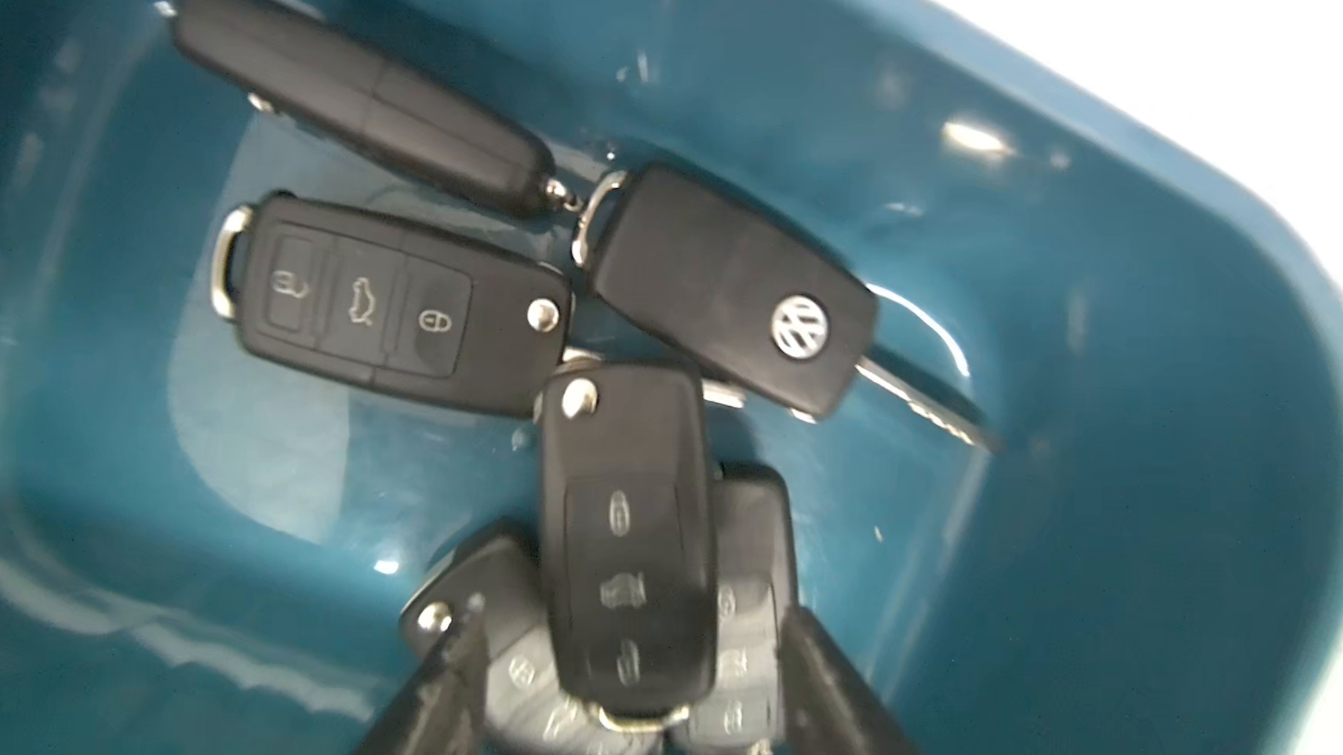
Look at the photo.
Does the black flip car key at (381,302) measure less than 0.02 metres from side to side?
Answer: No
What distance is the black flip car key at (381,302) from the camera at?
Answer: 0.100 metres
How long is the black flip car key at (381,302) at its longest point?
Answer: 0.071 metres
